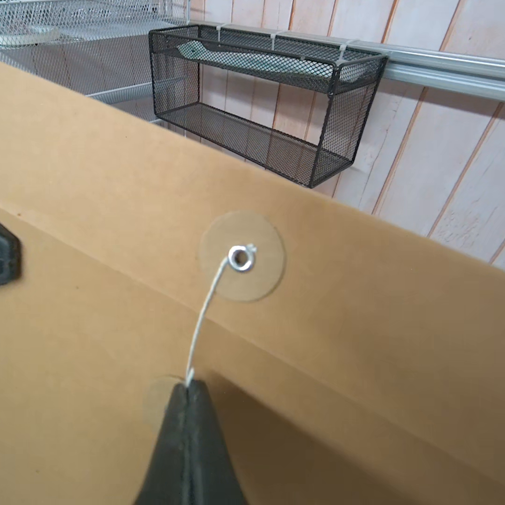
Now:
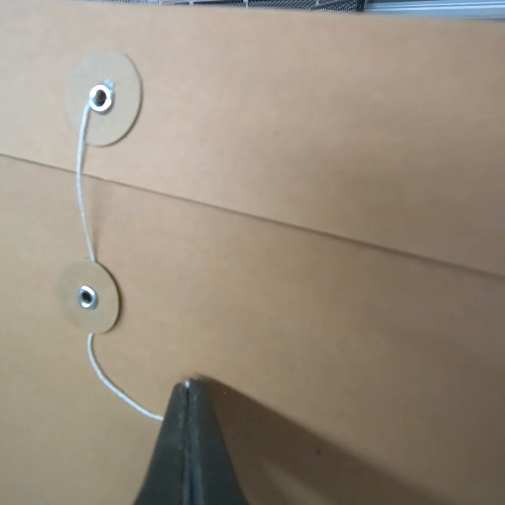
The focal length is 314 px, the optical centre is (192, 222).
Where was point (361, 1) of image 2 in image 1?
[383, 61]
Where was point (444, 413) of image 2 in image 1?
out of view
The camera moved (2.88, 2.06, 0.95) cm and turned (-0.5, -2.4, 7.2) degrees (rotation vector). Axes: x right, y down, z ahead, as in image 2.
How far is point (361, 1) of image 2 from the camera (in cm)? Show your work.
Match in image 1: (383, 61)
Lens distortion: small, but non-square pixels can throw off triangulation
Depth by eye ≈ 35.1 cm
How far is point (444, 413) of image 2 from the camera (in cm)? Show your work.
Match in image 1: out of view, so can't triangulate
Depth by eye ≈ 6.9 cm
